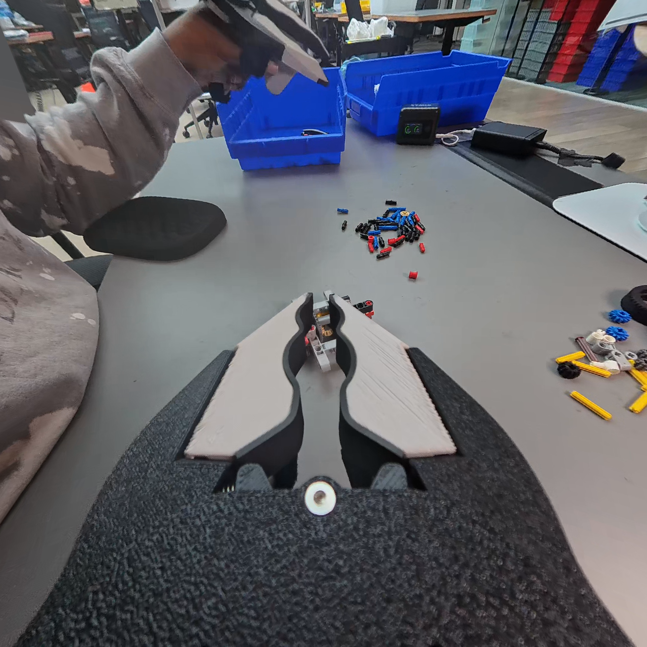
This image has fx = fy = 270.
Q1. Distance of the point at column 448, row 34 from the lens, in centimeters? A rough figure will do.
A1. about 247 centimeters

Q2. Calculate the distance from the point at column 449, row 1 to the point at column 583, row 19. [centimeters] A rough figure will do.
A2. about 281 centimeters

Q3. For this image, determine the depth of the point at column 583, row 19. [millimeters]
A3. about 3283 millimeters

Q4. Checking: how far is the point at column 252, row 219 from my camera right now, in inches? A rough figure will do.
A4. about 16 inches

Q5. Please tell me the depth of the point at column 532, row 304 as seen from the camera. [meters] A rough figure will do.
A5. about 0.26 meters

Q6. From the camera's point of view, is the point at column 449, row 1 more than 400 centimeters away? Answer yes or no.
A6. yes

